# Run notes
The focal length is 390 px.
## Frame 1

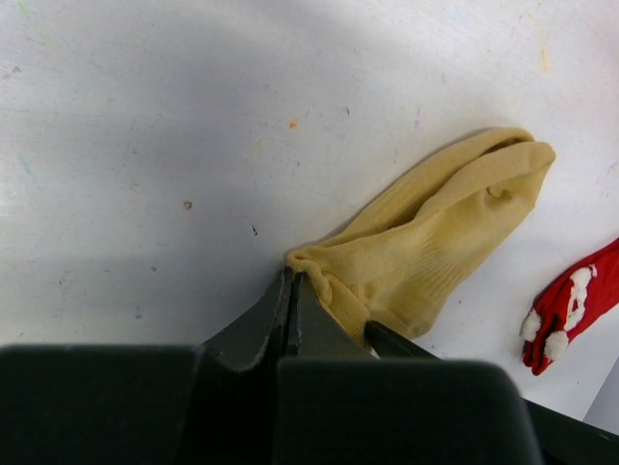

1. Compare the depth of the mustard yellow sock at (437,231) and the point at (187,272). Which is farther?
The mustard yellow sock at (437,231) is deeper.
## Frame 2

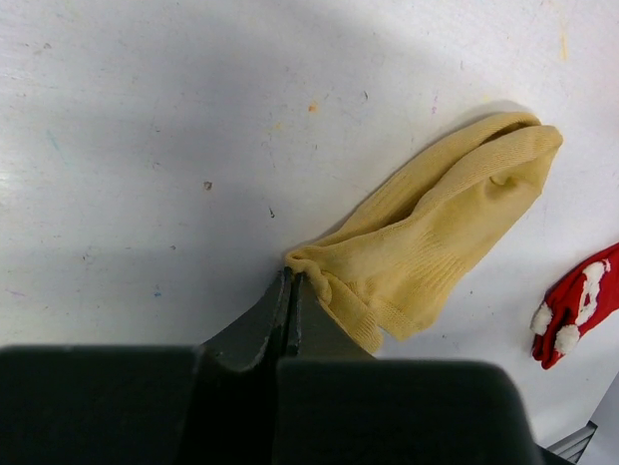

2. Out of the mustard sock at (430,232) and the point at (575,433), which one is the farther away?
Farther: the point at (575,433)
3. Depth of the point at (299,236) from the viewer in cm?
I'd say 15.1cm.
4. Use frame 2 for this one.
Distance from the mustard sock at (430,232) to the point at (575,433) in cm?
56.0cm or so.
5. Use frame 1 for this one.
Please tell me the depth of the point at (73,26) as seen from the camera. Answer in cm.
That's 9.1cm.
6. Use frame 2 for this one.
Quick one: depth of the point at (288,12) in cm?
About 11.6cm.
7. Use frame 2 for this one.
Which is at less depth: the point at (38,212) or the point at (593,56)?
Closer: the point at (38,212)
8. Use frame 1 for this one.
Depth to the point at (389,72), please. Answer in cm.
I'd say 14.4cm.
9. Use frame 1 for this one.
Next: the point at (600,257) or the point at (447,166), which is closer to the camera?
The point at (447,166) is closest.
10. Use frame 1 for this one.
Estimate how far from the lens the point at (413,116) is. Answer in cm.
Estimated at 15.8cm.
